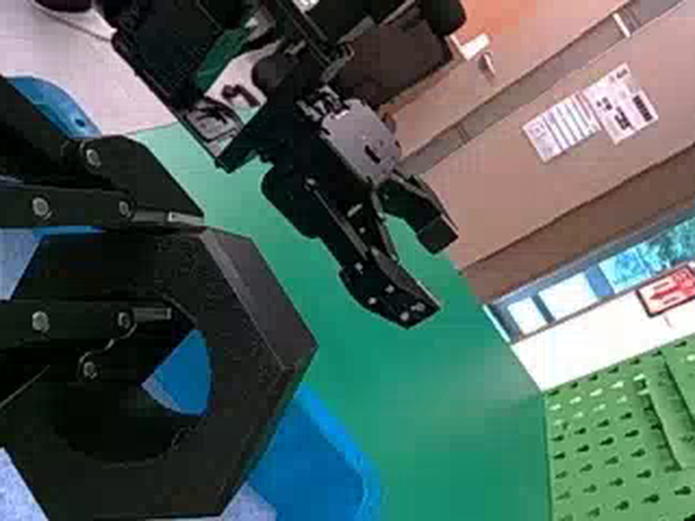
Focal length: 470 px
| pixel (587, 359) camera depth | 126 cm. |
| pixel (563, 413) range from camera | 101 cm. |
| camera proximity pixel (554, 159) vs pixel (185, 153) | Pixel (185, 153). |
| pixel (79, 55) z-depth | 159 cm. |
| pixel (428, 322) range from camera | 85 cm. |
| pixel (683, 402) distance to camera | 82 cm. |
